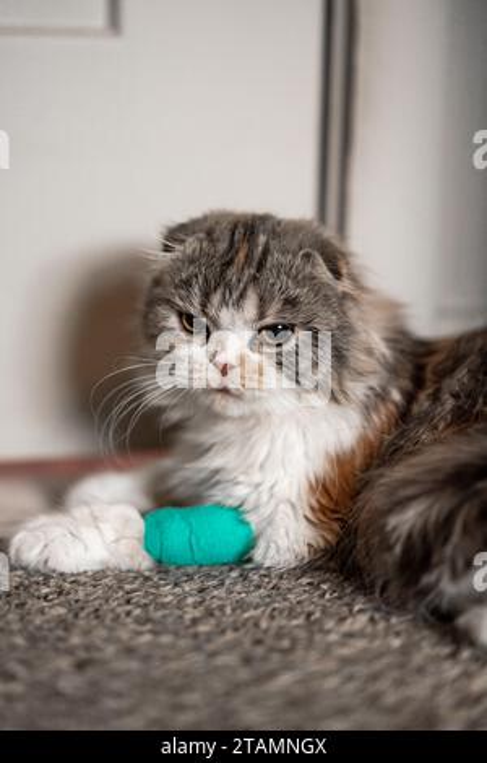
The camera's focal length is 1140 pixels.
For a two-finger grasp, how wide is the green cast wrap seen at (198,536) (centimetres)? Digits only. -> 2.7
If I'm looking through this camera, how far away is the green cast wrap seen at (198,536) (centimetres)? Digits only. -> 54.2
Longest side of the green cast wrap seen at (198,536) — how long (centimetres)? Digits only. -> 5.2
